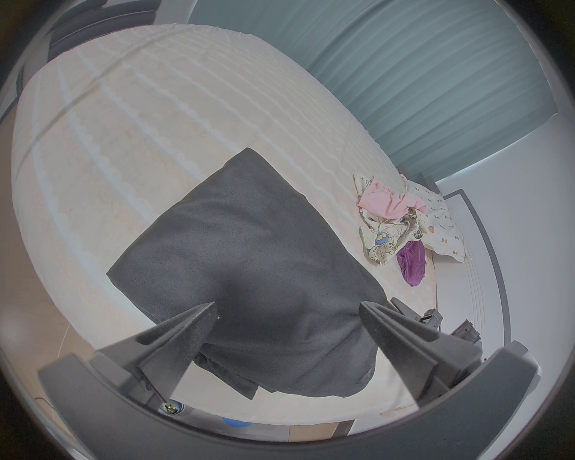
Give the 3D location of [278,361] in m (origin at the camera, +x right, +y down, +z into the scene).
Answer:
(-0.010, 0.143, 0.138)

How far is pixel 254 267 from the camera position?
6.32 inches

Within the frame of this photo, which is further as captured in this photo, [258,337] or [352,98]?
[352,98]

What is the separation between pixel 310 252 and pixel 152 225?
186mm

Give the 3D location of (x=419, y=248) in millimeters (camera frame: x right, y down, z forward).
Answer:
(426, 58, 406)

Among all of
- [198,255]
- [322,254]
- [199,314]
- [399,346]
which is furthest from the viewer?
[322,254]

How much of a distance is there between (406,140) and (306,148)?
4.907 feet

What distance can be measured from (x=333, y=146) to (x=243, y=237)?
417mm

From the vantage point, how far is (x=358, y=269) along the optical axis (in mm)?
255

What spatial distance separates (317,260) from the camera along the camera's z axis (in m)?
0.21

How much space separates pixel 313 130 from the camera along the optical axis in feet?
1.30

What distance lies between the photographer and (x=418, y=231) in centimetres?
36.2

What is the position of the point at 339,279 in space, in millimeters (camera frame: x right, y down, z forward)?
(80, 74, 223)

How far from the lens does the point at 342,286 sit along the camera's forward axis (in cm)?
22.2

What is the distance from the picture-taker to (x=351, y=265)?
24.4 centimetres

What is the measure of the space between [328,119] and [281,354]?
69.3 cm

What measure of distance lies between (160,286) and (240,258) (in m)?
0.08

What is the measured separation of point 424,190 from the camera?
3.178 feet

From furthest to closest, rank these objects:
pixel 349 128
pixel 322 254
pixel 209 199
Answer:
1. pixel 349 128
2. pixel 322 254
3. pixel 209 199

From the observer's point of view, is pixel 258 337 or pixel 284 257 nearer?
pixel 258 337

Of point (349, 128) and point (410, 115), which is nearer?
point (349, 128)

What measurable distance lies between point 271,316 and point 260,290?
0.101 ft

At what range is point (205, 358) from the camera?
10.8 cm
